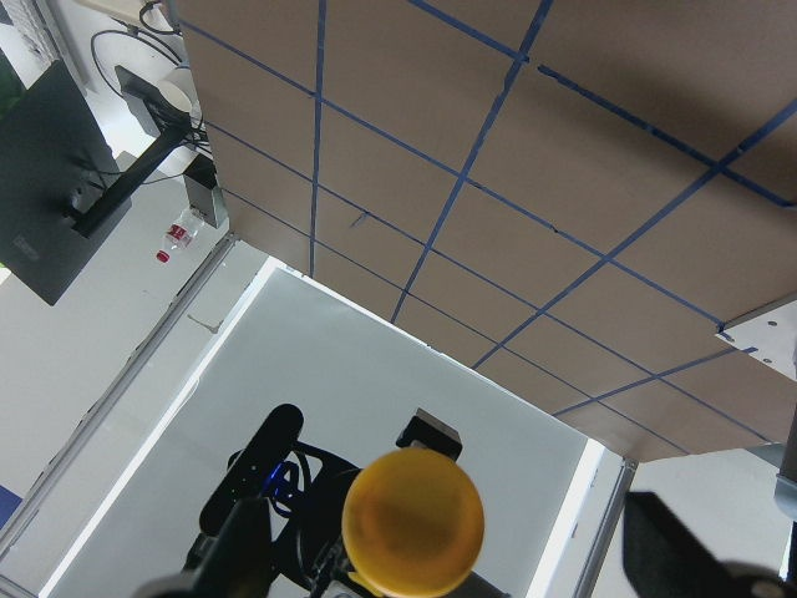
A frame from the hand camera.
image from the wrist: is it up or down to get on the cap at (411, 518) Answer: Down.
